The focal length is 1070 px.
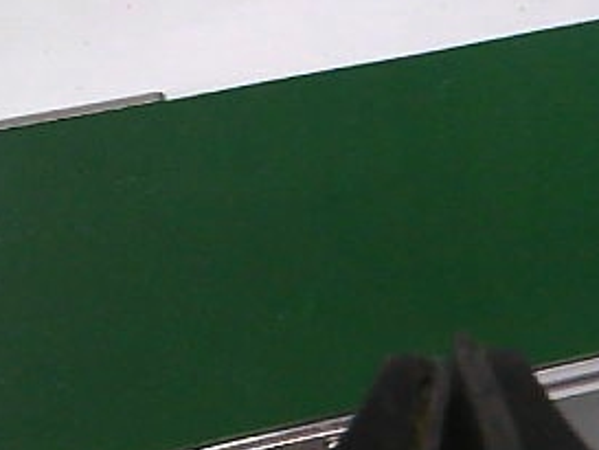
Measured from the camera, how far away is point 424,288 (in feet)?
1.176

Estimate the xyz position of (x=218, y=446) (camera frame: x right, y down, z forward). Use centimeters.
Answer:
(-2.4, 6.6, 33.4)

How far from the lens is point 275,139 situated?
0.408 m

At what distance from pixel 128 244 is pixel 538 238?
0.142 meters

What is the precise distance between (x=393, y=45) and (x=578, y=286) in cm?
21.4

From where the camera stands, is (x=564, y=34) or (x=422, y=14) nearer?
(x=564, y=34)

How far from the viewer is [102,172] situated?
409mm

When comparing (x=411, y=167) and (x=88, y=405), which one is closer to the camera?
(x=88, y=405)

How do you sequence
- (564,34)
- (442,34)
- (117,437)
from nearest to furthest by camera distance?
(117,437) → (564,34) → (442,34)

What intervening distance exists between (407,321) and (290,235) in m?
0.055

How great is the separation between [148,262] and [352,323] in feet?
0.250

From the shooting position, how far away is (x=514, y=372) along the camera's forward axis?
0.109 meters

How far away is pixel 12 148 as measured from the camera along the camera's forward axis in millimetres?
420

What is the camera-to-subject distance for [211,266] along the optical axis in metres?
0.376

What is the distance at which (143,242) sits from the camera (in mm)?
386

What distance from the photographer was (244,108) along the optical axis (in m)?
0.419

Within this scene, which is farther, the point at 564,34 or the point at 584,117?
the point at 564,34

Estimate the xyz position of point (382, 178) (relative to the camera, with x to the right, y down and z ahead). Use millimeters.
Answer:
(30, -17, 389)

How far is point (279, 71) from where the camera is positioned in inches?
20.72

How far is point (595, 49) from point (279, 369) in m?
0.181

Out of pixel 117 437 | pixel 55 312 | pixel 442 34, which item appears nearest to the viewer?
pixel 117 437

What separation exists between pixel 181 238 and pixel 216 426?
75mm

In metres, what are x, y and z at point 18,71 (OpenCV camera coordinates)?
(-0.135, -0.075, 0.548)
